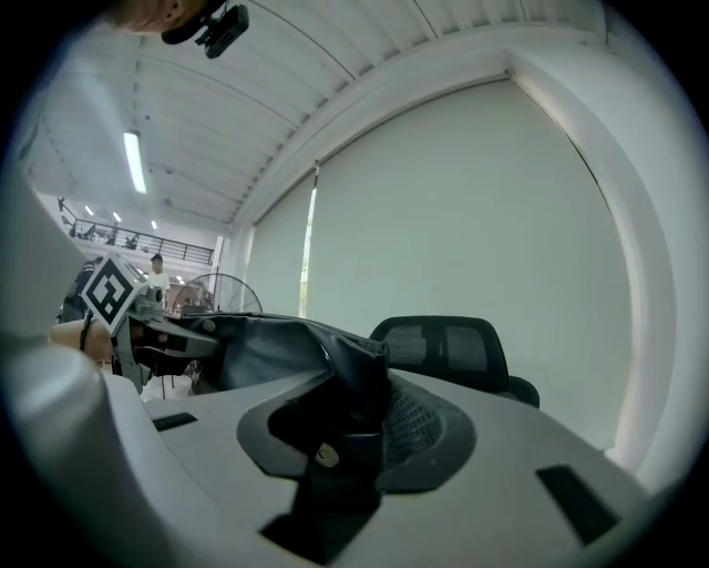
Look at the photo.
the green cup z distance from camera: Green cup not visible.
chair position in the image: (454, 338)
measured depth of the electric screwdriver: Not in the image.
greater camera distance (the spot at pixel (492, 217), the spot at pixel (312, 294)): The spot at pixel (312, 294).
